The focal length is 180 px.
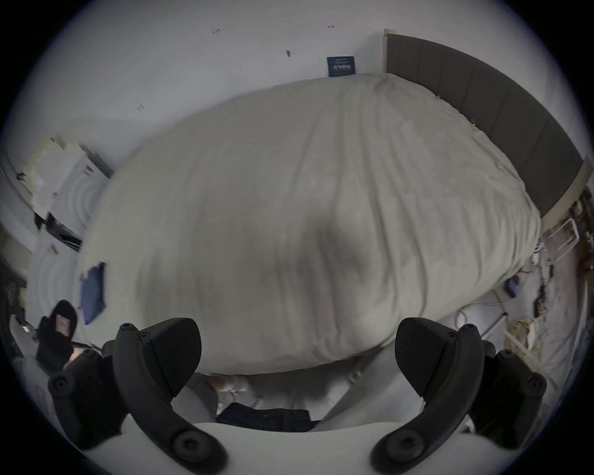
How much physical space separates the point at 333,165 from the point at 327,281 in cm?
21.5

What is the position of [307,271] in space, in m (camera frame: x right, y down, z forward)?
(0.016, 0.046, 0.242)

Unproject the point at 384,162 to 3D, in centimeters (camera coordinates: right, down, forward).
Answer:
(17.5, -15.0, 30.4)

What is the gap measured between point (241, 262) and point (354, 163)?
0.887 ft

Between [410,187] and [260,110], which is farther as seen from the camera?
[260,110]

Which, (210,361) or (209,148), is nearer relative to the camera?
(210,361)

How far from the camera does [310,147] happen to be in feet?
1.113

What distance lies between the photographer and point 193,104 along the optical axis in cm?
65.7

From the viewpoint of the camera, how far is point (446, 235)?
23.2cm

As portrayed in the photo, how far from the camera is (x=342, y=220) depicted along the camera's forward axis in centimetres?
26.6

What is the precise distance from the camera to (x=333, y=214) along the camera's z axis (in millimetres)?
271

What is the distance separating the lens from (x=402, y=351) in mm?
70

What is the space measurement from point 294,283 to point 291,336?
0.074 metres

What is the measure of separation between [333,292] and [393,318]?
9.6cm

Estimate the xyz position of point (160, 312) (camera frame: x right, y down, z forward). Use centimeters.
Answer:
(-24.1, 13.3, 23.2)

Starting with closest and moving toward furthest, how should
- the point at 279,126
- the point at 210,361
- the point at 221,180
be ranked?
the point at 210,361, the point at 221,180, the point at 279,126

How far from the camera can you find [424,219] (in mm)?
247

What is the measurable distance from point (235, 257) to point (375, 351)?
10.59 inches

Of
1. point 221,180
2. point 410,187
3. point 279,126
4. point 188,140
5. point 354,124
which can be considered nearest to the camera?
point 410,187

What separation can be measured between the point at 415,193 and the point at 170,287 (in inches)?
18.53

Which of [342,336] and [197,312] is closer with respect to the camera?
[342,336]

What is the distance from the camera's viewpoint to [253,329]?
0.719 feet

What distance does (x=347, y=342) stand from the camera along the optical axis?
0.209 m
